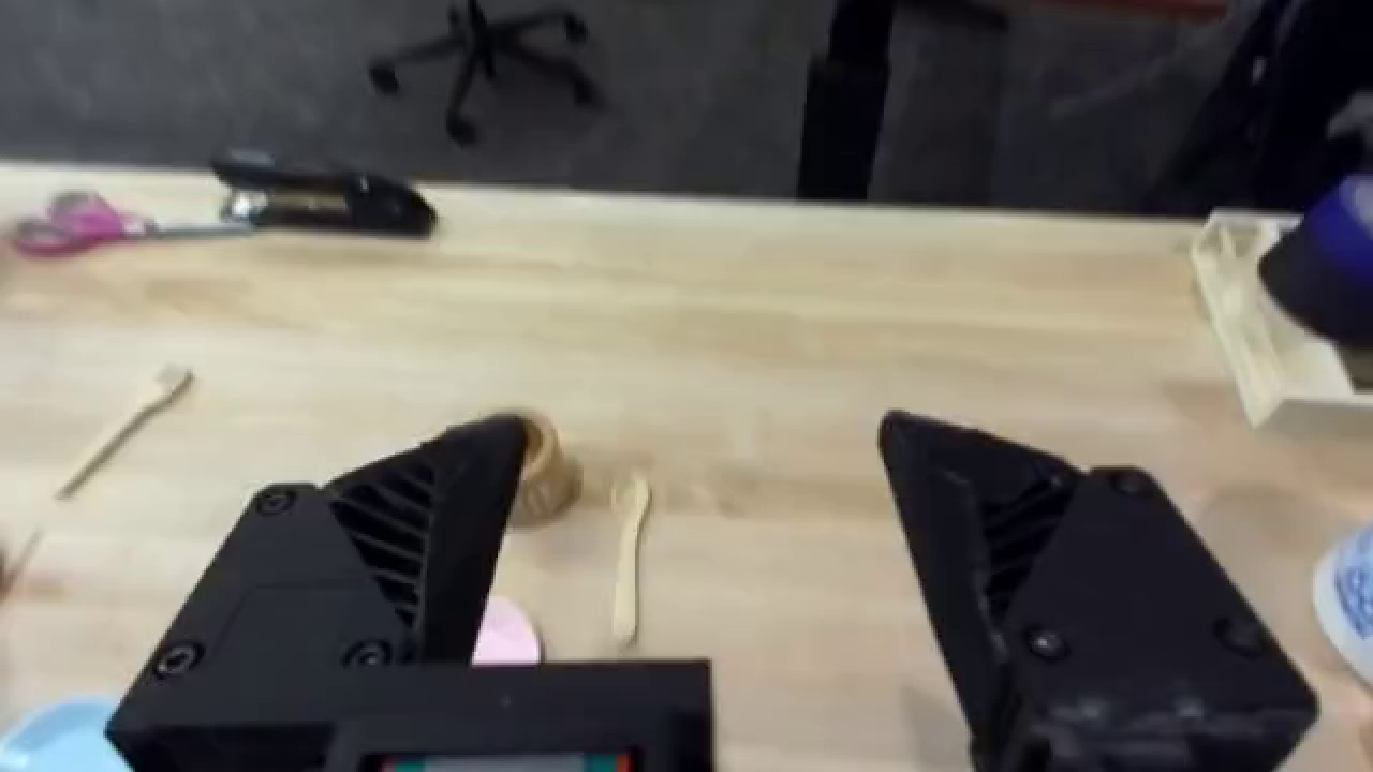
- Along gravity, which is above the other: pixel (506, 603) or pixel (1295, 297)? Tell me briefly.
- It's pixel (1295, 297).
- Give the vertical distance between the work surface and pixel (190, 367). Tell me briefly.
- Its height is 0.0 centimetres.
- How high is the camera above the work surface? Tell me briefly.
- The camera is at 44.8 centimetres.
